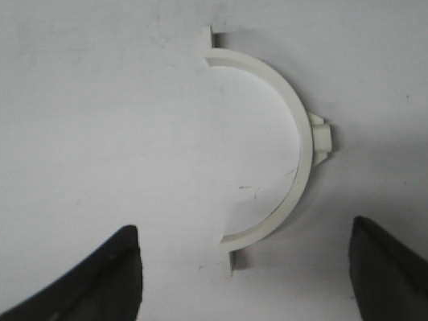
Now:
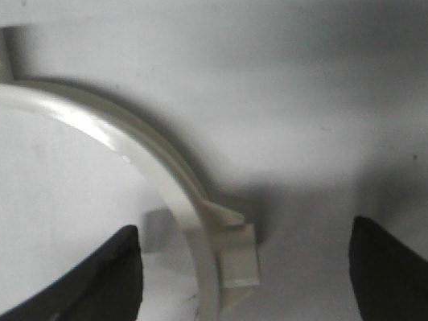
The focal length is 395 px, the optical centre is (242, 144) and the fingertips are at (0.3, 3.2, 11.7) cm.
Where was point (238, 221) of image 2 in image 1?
[321, 122]
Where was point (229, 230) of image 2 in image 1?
[317, 124]
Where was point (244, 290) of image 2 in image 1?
[323, 154]
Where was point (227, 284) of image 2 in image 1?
[316, 146]
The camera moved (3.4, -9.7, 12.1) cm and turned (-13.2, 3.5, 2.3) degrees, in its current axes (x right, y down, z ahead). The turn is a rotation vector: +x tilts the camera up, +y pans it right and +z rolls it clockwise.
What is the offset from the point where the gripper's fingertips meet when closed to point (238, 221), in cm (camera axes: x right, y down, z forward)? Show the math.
Same point in image 1: (321, 122)
Lens distortion: small
With the camera's turn undone = (321, 122) rotated by (13.2, -3.5, -2.3) degrees = (296, 26)
Disparity in y = 26 − 221 = -195 px
Pixels from centre = 26 − 144 = -118 px
Depth = (focal length × move down − pixels from centre × move ahead) / disparity = (395 × (-9.7) − (-118) × 12.1) / (-195) = (-3831.5 − (-1427.8)) / (-195) = -2403.7 / (-195) = 12.3 cm
Right of the camera = (x − centre x) × depth / focal length = (238 − 242) × 12.3 / 395 = -0.1 cm
Down from the camera = (y − centre y) × depth / focal length = (221 − 144) × 12.3 / 395 = 2.4 cm
Offset = (right, down, depth) − fingertips = (-0.1, 2.4, 12.3) − (0.3, 3.2, 11.7) = (-0.4, -0.8, 0.6) cm
Between the fingers? maybe
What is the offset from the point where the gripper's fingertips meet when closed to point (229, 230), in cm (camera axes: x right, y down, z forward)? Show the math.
Same point in image 1: (317, 124)
Lens distortion: small
With the camera's turn undone = (317, 124) rotated by (13.2, -3.5, -2.3) degrees = (292, 28)
Disparity in y = 28 − 230 = -202 px
Pixels from centre = 28 − 144 = -116 px
Depth = (focal length × move down − pixels from centre × move ahead) / disparity = (395 × (-9.7) − (-116) × 12.1) / (-202) = (-3831.5 − (-1403.6)) / (-202) = -2427.9 / (-202) = 12.0 cm
Right of the camera = (x − centre x) × depth / focal length = (229 − 242) × 12.0 / 395 = -0.4 cm
Down from the camera = (y − centre y) × depth / focal length = (230 − 144) × 12.0 / 395 = 2.6 cm
Offset = (right, down, depth) − fingertips = (-0.4, 2.6, 12.0) − (0.3, 3.2, 11.7) = (-0.7, -0.6, 0.3) cm
Between the fingers? maybe
